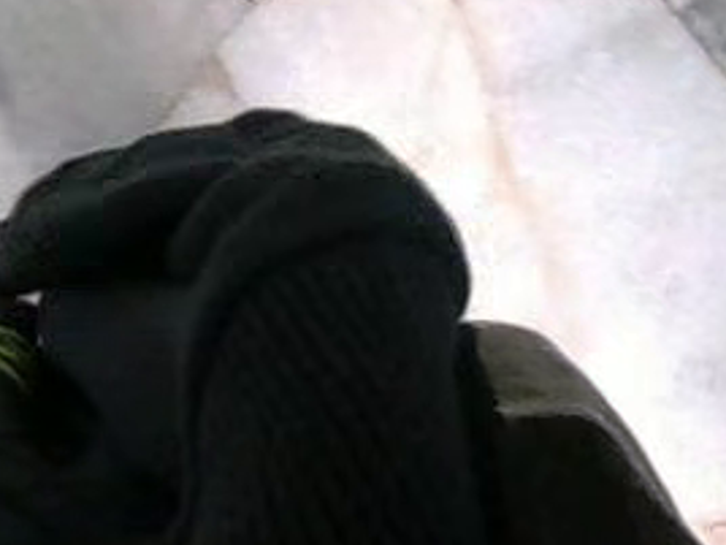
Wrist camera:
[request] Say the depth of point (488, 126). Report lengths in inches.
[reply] 26.7 inches
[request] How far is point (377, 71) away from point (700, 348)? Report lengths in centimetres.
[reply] 26.3 centimetres
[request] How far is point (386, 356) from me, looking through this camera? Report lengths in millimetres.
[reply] 62 millimetres
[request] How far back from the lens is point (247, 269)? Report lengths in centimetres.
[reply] 6.5 centimetres
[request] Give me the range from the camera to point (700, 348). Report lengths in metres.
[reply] 0.709 metres
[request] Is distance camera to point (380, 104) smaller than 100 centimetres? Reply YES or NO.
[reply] YES
